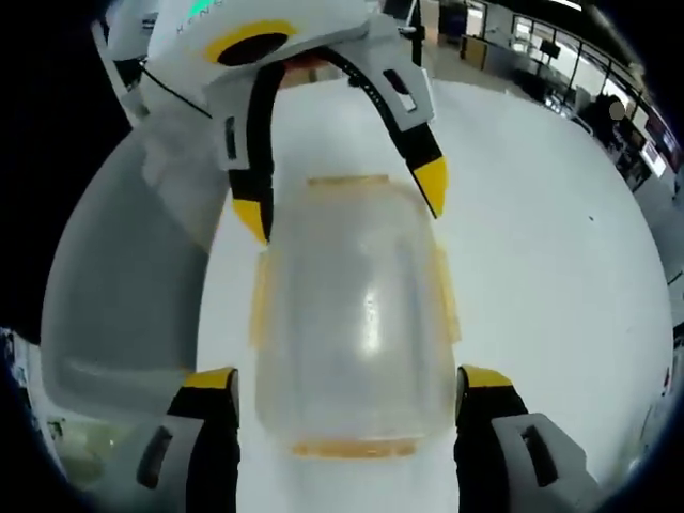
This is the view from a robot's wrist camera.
Operator: Can you tell how far the surface at (329, 436) is from the camera?
Robot: 0.156 m
Operator: The surface at (241, 205) and the surface at (420, 324): which of them is farther from the lens?
Robot: The surface at (420, 324)
Operator: Which one is closer up, the surface at (324, 416) or the surface at (360, 151)?
Robot: The surface at (324, 416)
